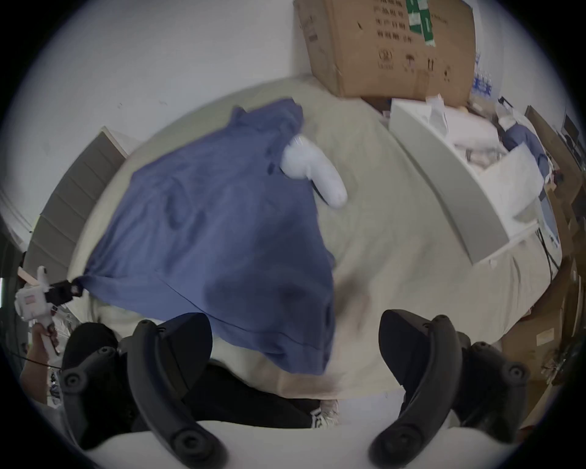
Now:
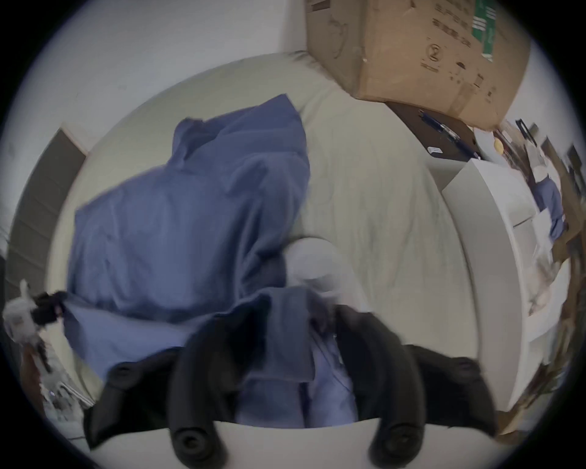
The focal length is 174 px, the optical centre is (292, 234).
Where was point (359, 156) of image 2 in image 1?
[333, 120]
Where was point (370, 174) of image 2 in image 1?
[338, 125]
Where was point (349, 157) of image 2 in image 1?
[327, 121]
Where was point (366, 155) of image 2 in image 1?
[338, 120]
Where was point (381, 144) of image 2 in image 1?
[349, 115]
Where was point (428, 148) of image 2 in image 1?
[383, 114]
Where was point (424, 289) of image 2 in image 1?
[371, 162]
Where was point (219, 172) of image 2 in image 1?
[258, 131]
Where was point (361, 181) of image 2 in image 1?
[332, 128]
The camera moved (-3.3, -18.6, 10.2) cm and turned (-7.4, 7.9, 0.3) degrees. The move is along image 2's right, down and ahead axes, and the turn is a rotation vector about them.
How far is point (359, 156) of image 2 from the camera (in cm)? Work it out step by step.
Match in image 1: (333, 120)
Lens distortion: too large to triangulate
Estimated depth ~ 17.9 cm
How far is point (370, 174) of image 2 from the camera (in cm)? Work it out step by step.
Match in image 1: (338, 125)
Lens distortion: too large to triangulate
Estimated depth ~ 16.8 cm
